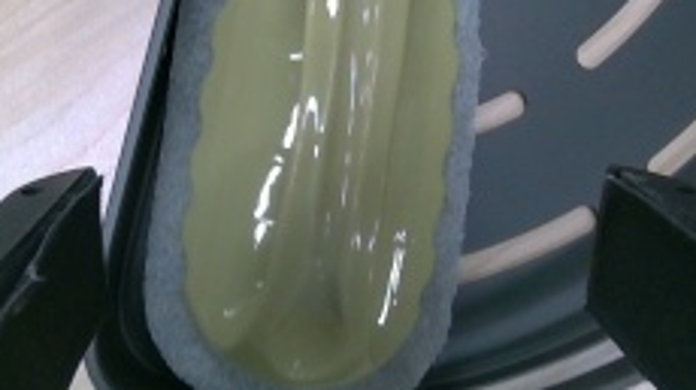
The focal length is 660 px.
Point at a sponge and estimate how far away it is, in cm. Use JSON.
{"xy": [304, 243], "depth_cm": 14.5}
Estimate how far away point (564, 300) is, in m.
0.193
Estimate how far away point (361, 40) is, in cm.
14.6
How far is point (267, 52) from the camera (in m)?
0.151
